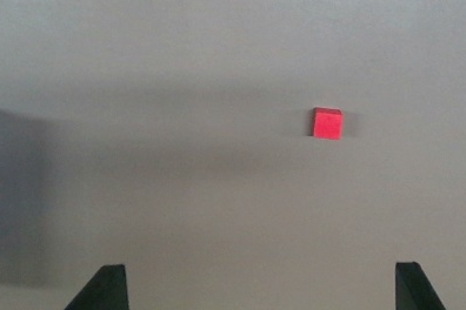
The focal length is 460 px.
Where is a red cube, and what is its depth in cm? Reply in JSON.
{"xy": [327, 120], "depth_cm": 60.3}
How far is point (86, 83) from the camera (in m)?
0.629
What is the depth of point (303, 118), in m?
0.636
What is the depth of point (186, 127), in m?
0.640
